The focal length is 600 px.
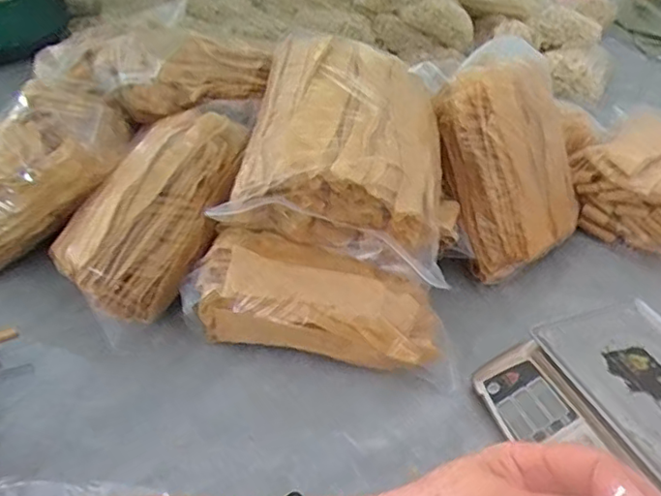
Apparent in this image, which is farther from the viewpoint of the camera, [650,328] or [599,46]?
[599,46]

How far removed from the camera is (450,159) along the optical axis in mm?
1186

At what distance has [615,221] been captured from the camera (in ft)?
4.417

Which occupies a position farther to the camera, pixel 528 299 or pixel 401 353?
pixel 528 299

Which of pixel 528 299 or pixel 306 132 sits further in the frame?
pixel 528 299

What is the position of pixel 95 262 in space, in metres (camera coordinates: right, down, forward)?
(-0.419, 0.025, 1.070)

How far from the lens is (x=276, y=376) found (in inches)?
40.87

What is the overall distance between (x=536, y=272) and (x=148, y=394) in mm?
808

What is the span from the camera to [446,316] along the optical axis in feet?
4.065

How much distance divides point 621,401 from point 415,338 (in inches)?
12.79

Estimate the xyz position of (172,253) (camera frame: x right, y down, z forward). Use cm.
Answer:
(-28.2, 1.0, 107.3)

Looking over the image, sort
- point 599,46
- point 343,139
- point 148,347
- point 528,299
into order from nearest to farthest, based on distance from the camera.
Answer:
point 343,139, point 148,347, point 528,299, point 599,46

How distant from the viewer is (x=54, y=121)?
1.123m

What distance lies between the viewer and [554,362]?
0.975m

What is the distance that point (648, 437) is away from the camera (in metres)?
0.858

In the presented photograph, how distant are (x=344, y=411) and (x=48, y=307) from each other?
0.646 metres

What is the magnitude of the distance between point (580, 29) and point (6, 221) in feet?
6.215

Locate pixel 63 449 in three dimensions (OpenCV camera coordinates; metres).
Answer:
(-0.428, 0.322, 0.963)

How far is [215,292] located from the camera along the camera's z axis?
3.456 ft

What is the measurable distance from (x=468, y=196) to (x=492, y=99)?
18.9cm

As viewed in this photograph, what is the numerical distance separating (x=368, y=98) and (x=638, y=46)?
197.0cm

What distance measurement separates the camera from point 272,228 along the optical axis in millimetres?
1067

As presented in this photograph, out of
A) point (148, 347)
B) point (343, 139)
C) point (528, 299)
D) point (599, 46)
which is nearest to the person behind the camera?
point (343, 139)
